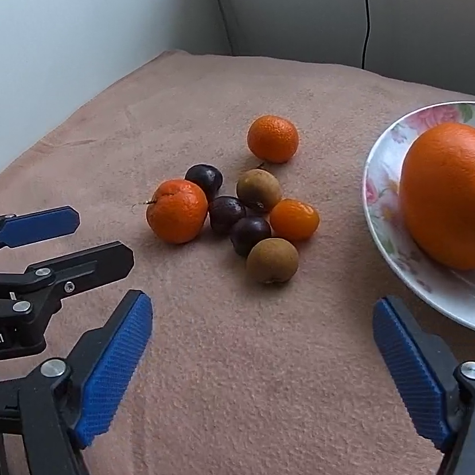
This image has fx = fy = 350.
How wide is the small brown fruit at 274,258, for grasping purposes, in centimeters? 3 cm
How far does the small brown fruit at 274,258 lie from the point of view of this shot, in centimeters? 18 cm
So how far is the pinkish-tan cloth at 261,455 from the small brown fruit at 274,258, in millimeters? 100 mm
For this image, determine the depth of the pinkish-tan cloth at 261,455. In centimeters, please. 13 cm
